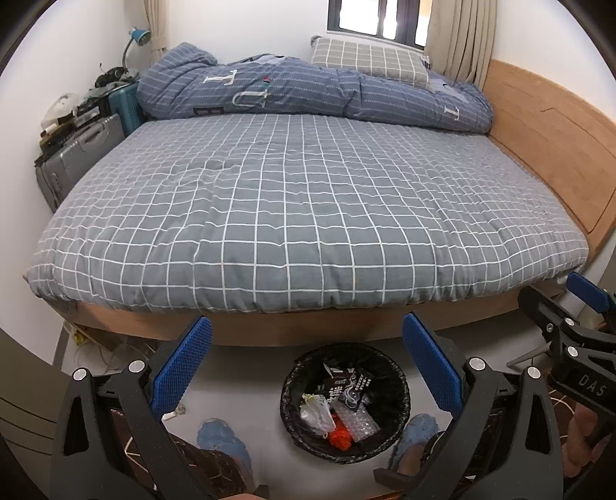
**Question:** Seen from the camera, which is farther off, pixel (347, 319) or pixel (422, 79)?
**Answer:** pixel (422, 79)

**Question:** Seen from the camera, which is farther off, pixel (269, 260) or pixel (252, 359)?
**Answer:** pixel (252, 359)

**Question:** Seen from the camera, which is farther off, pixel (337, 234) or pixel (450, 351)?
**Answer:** pixel (337, 234)

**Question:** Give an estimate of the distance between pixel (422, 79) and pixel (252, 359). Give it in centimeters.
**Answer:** 143.5

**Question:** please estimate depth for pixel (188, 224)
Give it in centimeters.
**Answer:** 37.3

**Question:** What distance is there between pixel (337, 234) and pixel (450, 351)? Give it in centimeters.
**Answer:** 30.4

